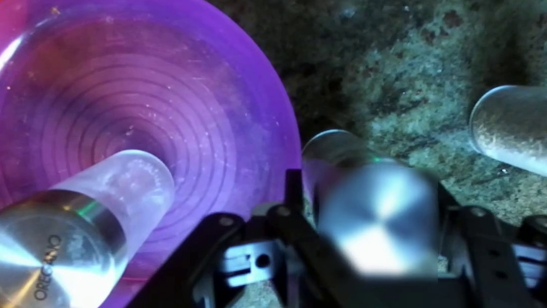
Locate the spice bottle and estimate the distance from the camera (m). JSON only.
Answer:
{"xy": [379, 217], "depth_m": 0.131}

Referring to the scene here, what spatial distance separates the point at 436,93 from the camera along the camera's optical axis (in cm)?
21.0

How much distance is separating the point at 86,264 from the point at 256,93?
0.12 meters

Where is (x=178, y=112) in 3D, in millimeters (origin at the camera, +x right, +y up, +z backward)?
(-52, 23, -205)

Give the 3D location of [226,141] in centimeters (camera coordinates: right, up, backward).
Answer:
(-2.6, 0.7, -20.8)

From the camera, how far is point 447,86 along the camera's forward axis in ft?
0.69

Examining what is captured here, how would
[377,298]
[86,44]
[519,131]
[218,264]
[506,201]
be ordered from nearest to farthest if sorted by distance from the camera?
[377,298], [218,264], [519,131], [86,44], [506,201]

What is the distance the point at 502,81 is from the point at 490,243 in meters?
0.15

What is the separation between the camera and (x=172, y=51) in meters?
0.20

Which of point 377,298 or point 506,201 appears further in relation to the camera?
point 506,201

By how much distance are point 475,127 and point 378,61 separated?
0.07m

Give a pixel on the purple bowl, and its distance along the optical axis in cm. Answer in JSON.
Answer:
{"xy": [247, 80], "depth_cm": 19.8}

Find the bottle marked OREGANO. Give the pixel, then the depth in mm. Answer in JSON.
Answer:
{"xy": [95, 222], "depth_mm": 126}

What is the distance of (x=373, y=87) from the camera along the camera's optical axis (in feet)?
0.68

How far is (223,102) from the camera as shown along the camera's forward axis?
0.669ft

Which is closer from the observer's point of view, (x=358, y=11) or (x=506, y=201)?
(x=358, y=11)

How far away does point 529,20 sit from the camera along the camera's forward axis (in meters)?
0.20

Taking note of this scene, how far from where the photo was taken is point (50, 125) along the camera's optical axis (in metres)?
0.21

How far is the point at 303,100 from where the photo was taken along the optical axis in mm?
209

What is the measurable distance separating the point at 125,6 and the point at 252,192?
118 millimetres
